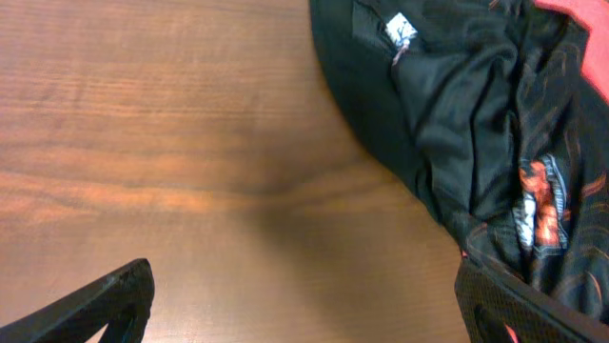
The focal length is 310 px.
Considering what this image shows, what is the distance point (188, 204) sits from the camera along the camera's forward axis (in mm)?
231

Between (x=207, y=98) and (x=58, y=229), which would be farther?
(x=207, y=98)

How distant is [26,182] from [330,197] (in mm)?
224

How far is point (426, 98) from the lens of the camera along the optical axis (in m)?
0.257

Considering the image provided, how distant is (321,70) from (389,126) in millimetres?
82

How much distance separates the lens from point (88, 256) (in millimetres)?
211

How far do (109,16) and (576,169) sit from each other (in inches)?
16.25

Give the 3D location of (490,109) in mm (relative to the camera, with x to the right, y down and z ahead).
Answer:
(153, -49, 248)

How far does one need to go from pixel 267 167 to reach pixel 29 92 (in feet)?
0.643

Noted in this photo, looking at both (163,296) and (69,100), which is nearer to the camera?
(163,296)

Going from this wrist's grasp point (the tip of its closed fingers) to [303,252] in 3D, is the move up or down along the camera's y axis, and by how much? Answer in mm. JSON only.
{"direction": "down", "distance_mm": 27}

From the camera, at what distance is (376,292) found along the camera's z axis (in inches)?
9.12

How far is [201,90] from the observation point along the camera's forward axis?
26.2 cm

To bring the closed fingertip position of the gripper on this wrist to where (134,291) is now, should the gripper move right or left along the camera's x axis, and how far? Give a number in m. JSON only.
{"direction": "left", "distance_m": 0.047}

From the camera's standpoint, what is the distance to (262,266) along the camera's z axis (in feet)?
0.741

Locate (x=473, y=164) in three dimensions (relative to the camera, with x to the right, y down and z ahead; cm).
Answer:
(13.7, -0.5, 24.5)

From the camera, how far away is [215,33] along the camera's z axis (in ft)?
0.924

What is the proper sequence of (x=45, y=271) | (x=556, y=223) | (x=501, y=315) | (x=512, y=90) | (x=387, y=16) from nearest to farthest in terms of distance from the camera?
(x=501, y=315) < (x=45, y=271) < (x=556, y=223) < (x=512, y=90) < (x=387, y=16)

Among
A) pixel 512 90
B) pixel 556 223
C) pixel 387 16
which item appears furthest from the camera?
pixel 387 16

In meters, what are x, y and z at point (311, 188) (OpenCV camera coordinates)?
(0.008, 0.014, 0.250)

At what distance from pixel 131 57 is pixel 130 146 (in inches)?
3.24

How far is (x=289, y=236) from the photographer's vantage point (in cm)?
23.5

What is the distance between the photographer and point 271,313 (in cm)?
21.7

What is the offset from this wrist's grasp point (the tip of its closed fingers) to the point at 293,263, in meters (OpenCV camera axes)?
(-0.006, 0.034, 0.135)

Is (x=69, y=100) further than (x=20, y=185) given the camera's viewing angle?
Yes

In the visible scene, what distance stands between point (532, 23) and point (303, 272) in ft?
1.020

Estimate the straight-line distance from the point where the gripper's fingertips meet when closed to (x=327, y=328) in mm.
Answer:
148
